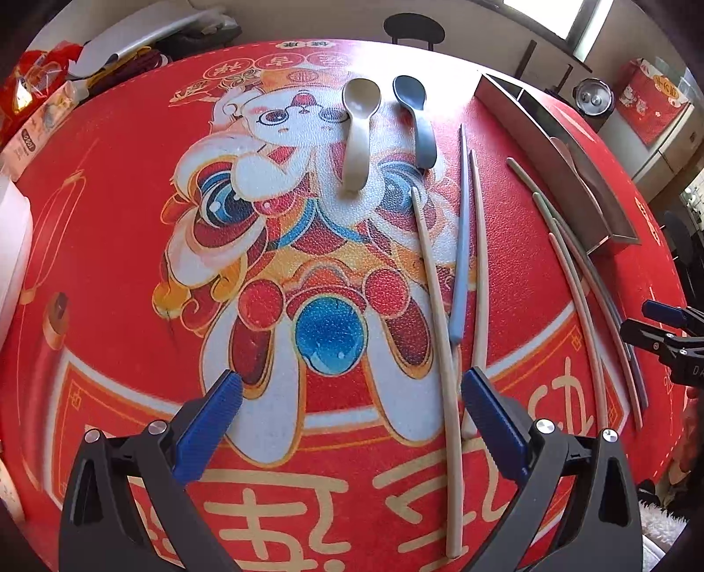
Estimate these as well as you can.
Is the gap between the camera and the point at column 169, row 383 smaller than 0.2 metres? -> yes
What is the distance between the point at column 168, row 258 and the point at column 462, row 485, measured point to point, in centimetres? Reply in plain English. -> The segment joining the point at column 168, row 258 and the point at column 462, row 485 has a length of 21 centimetres.
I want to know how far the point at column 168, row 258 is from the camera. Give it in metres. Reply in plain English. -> The point at column 168, row 258 lies at roughly 0.13 metres from the camera.
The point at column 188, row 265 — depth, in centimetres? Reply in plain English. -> The point at column 188, row 265 lies at roughly 13 centimetres from the camera.
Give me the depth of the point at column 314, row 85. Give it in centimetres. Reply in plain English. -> From the lens, the point at column 314, row 85 is about 23 centimetres away.
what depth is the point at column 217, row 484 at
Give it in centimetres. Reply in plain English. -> The depth of the point at column 217, row 484 is 9 centimetres.
